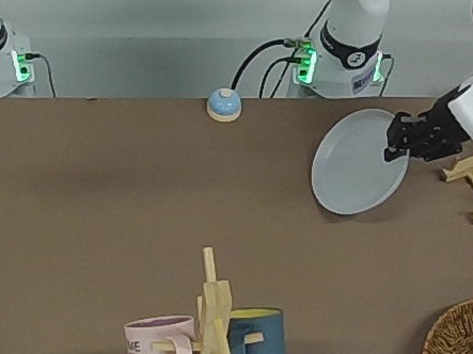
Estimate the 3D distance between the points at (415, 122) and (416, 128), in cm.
1.0
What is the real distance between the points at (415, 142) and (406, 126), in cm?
4.1
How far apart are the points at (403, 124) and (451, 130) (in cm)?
6.7
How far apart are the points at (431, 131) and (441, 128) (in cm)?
3.2
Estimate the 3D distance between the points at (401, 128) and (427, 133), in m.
0.042
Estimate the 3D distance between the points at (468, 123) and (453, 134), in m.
0.079
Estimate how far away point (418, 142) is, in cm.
99.1
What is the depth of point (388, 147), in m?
1.043
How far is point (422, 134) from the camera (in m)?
0.981
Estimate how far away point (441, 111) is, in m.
0.936
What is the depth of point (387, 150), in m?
1.044
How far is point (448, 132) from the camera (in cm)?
93.6
